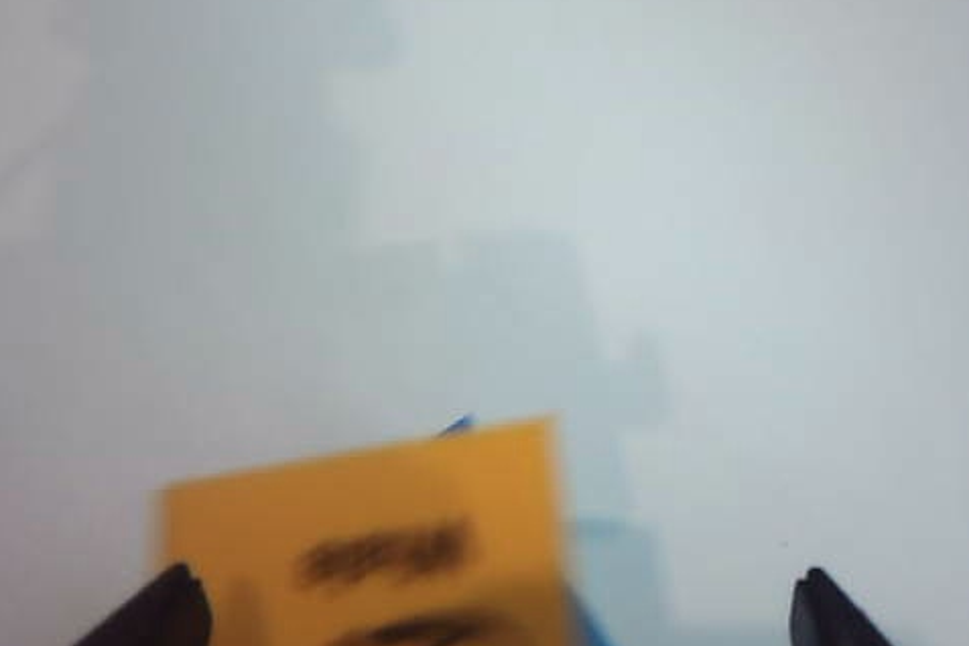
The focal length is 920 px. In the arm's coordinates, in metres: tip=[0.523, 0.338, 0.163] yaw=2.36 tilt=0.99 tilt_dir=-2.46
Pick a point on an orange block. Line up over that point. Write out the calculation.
Orange block: at (384, 582)
Going straight down, the gripper lands at: (489, 612)
Error right in the image ~ -0.013 m
Error up in the image ~ 0.004 m
Image right, in the arm's axes = (cos(yaw), sin(yaw)) = (cos(2.36), sin(2.36)) = (-0.710, 0.704)
Image up, in the arm's axes = (-sin(yaw), cos(yaw)) = (-0.704, -0.710)
Move = error right * image right + error up * image up = -0.013 * (-0.710, 0.704) + 0.004 * (-0.704, -0.710) = (0.006, -0.012) m
Target = tip + move = (0.523, 0.338) + (0.006, -0.012) = (0.529, 0.326) m
Distance to move = sqrt(0.006**2 + (-0.012)**2) = 0.013 m
Lined up before moving (within 0.02 m)? 0.013 < 0.02, so yes
